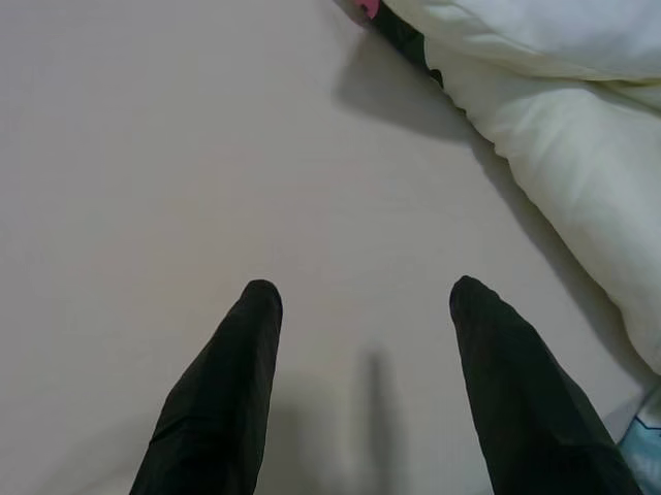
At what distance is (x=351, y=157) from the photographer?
25.8 centimetres

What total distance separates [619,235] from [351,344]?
13.5 cm

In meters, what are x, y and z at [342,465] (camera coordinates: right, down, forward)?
(0.003, 0.090, 0.171)

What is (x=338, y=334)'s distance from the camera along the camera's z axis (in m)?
0.199

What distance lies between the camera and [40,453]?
166mm

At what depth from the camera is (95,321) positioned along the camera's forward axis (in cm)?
19.3

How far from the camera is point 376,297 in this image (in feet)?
0.689

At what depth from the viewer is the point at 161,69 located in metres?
0.290

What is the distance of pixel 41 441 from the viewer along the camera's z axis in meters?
0.168

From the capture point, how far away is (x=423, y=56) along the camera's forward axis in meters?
0.278

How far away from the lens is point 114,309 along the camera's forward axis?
0.197 metres

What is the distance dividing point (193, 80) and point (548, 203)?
0.236 m

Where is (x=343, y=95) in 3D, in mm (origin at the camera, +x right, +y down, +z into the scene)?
(6, -103, 287)

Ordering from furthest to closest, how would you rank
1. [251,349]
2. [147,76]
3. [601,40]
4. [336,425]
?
1. [147,76]
2. [601,40]
3. [336,425]
4. [251,349]

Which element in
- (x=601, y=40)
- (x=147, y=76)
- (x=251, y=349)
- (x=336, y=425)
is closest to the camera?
(x=251, y=349)

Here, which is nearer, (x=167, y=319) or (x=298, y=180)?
(x=167, y=319)

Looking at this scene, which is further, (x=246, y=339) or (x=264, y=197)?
(x=264, y=197)

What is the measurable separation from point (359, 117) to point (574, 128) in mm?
126

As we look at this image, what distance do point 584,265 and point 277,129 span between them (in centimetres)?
19.1

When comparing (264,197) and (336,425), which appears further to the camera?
(264,197)

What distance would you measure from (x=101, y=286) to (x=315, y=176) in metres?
0.127

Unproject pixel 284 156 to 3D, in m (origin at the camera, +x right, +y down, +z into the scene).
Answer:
(-0.030, -0.055, 0.255)

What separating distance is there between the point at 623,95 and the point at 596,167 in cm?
6.6
